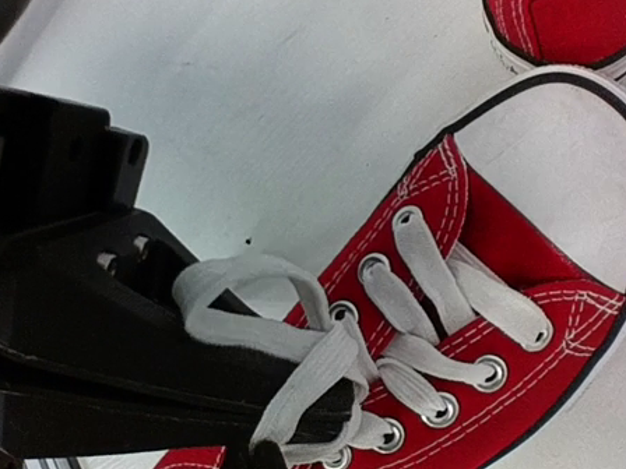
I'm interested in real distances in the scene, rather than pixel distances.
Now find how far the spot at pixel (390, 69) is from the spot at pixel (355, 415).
around 5.4 inches
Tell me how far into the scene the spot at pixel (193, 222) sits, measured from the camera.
around 9.1 inches
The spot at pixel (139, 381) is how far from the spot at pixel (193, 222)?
around 5.9 inches
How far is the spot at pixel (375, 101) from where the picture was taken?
around 7.6 inches
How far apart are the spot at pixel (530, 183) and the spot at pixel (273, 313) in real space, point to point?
around 4.7 inches
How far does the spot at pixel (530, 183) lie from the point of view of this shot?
around 4.6 inches
